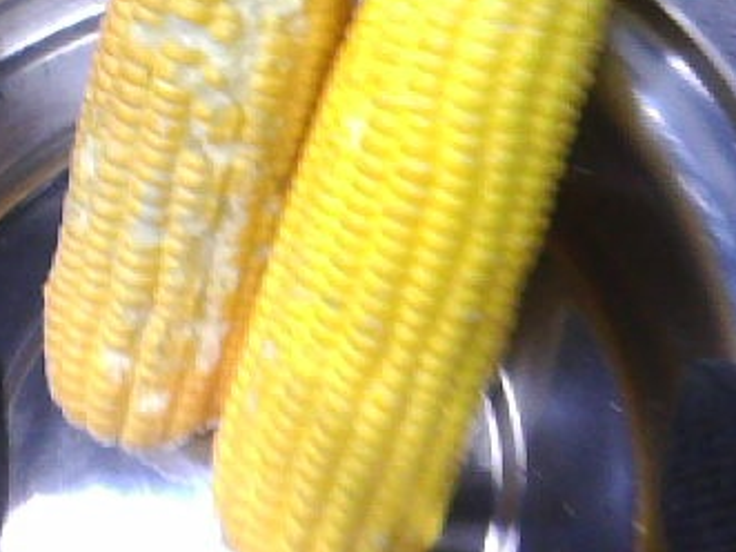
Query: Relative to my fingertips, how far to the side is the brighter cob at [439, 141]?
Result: Right 1.6 cm.
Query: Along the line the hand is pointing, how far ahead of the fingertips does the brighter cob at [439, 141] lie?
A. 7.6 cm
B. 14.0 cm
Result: A
